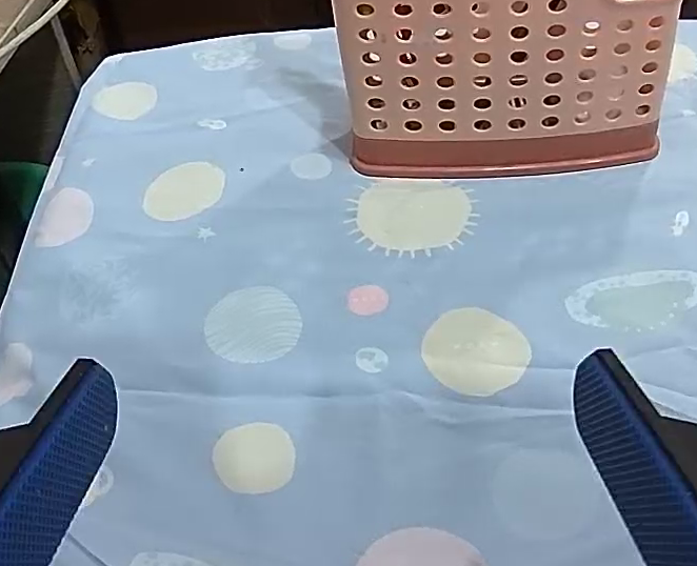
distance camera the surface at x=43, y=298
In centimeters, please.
34.1 centimeters
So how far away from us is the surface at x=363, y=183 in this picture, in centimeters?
37.1 centimeters
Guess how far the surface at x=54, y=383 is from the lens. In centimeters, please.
30.1 centimeters
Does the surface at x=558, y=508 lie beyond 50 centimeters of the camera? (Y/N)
N
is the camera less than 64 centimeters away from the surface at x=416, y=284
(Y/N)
Y
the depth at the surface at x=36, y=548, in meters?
0.078 meters
